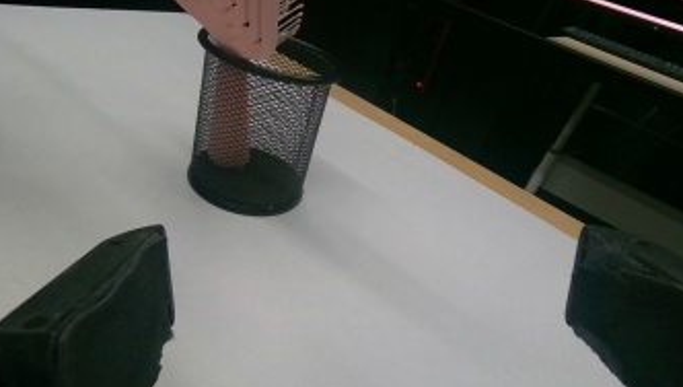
Q1. Tell me if the pink hairbrush near (235, 7) is nearer to the camera than 50cm. Return JSON.
A1. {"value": true}

Q2. how far is it the spot at (303, 184) to the pink hairbrush near (235, 7)
[centimetres] Return JSON.
A2. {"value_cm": 13.1}

Q3. Answer this for the image: the spot at (630, 291) closer to the camera than the spot at (552, 159)? Return JSON.
A3. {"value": true}

Q4. Range to the spot at (609, 313) in centimetres? Return JSON.
A4. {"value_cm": 7.9}

Q5. depth from camera for the spot at (268, 297)
[centimetres] Return JSON.
A5. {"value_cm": 23.9}

Q6. Which is the closer of the two, the spot at (303, 184) or the spot at (480, 198)? Return JSON.
A6. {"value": "spot at (303, 184)"}

Q7. distance camera the spot at (93, 208)
[centimetres] Return JSON.
A7. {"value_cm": 25.7}

